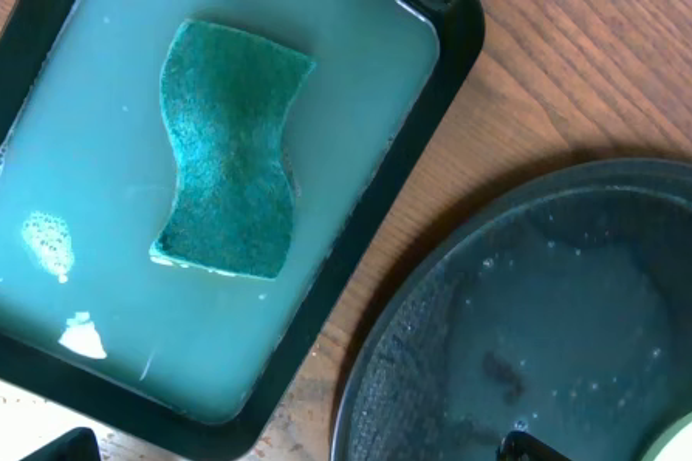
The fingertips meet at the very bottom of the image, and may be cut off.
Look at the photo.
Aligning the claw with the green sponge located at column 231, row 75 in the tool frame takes 0.032 m left and 0.055 m up.
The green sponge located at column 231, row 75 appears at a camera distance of 0.238 m.
